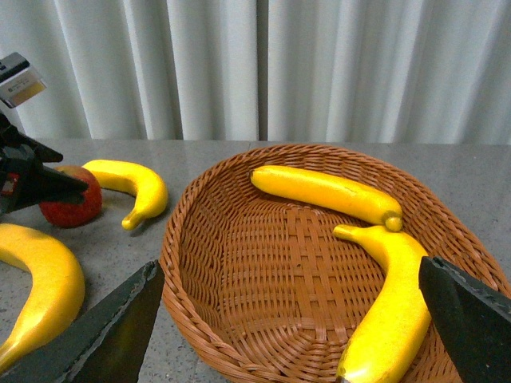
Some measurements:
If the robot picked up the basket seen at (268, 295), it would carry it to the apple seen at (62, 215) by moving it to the left in the frame.
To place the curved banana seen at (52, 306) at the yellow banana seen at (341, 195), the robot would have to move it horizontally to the right in the image.
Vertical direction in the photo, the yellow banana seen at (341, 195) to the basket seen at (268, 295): down.
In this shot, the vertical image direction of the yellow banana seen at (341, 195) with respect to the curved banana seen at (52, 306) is up.
